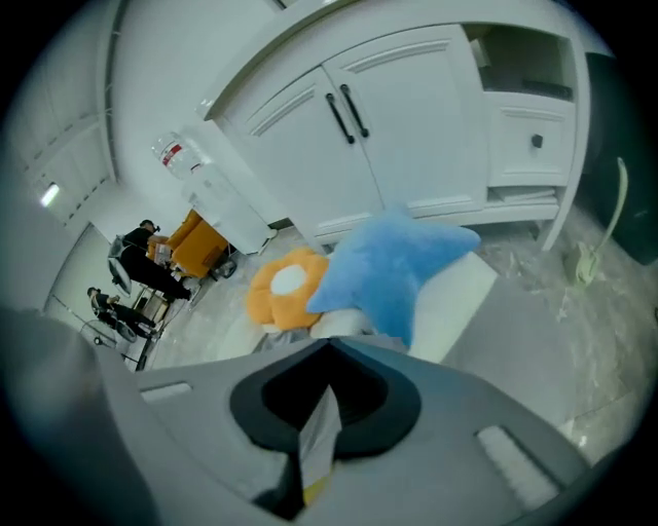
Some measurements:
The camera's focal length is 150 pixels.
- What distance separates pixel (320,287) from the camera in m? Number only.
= 0.342
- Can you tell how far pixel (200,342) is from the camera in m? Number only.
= 0.960
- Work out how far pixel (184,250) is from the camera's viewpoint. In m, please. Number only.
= 1.197
